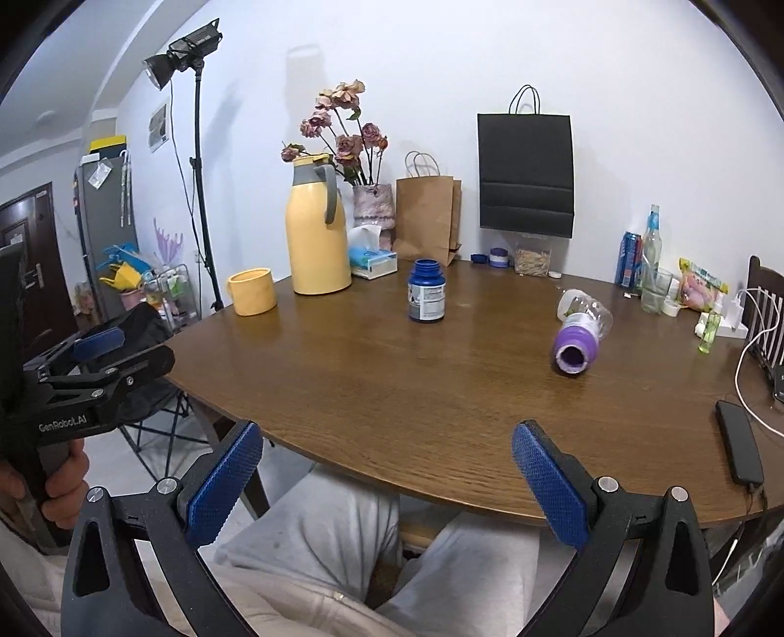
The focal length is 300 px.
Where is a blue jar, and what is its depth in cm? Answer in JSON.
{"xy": [426, 281], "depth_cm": 47.5}
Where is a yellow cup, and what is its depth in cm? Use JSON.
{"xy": [251, 290], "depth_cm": 55.1}
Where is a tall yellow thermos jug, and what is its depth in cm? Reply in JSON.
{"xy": [314, 211], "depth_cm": 56.8}
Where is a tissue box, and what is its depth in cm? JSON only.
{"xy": [368, 264], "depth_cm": 71.7}
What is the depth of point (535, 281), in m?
0.702
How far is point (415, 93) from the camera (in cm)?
71.8
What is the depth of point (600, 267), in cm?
72.5
